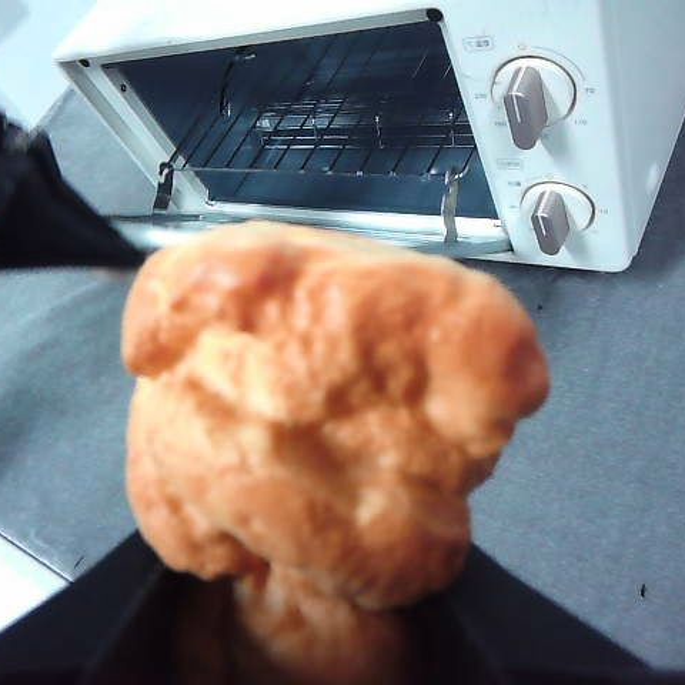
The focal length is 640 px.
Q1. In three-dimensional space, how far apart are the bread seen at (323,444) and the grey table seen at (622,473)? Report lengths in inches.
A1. 12.2 inches

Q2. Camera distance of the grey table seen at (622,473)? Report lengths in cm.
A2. 32.9 centimetres

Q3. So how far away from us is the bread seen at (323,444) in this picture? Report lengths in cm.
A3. 7.2 centimetres

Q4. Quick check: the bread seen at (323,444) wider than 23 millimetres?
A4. Yes

